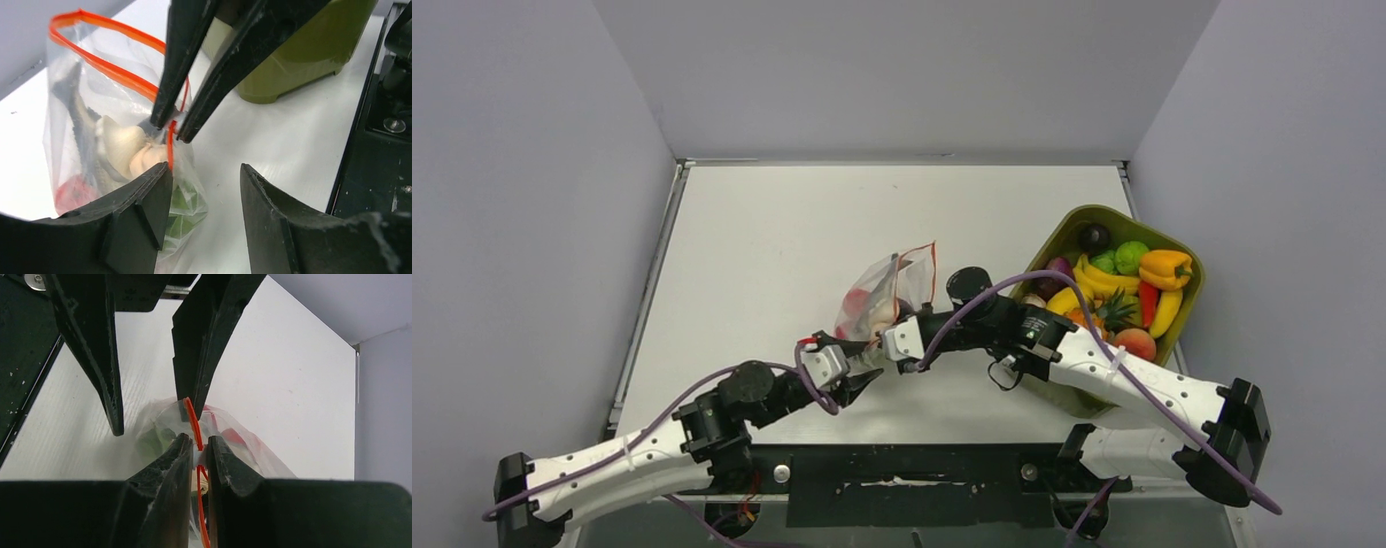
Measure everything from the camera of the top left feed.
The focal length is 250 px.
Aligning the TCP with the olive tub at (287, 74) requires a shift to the right.
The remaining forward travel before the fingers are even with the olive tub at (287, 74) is 24.8 cm.
